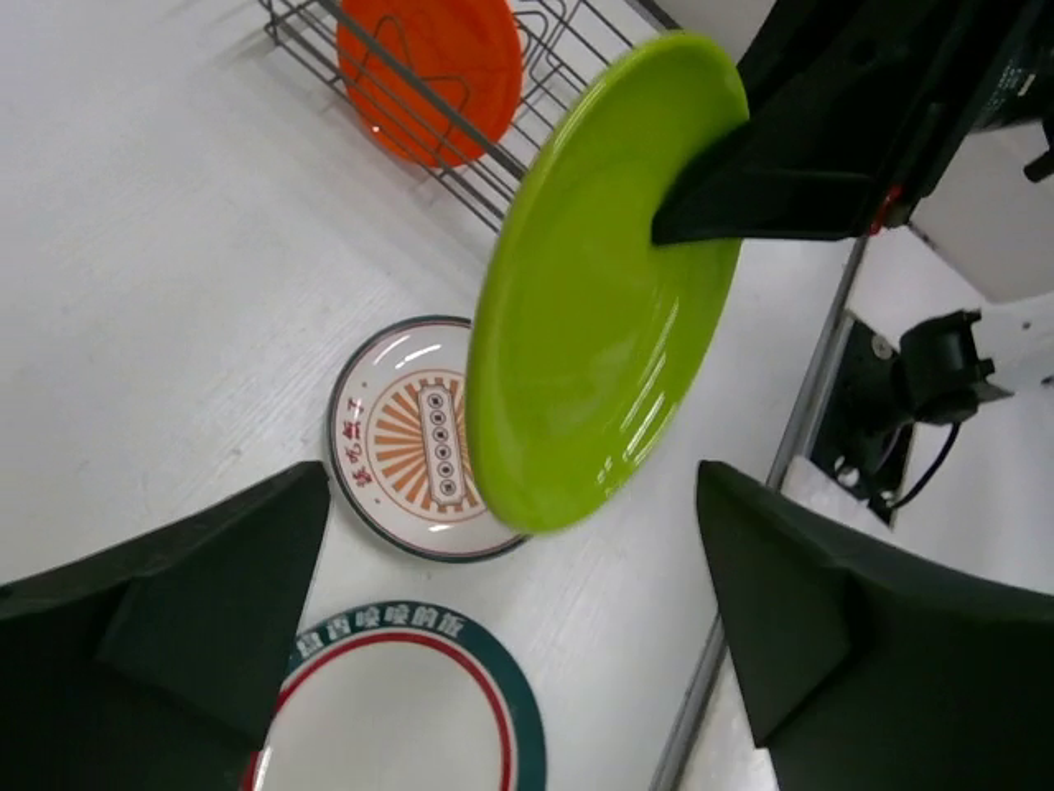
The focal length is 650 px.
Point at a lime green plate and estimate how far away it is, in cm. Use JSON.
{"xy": [595, 320], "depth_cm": 20.8}
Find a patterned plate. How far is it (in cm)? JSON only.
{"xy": [397, 407], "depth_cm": 45.4}
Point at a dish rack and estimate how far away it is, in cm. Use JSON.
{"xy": [568, 40], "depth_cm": 65.7}
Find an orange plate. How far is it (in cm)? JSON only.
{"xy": [458, 45], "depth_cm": 45.6}
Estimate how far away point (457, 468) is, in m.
0.459
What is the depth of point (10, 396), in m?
0.368
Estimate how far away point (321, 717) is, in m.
0.379
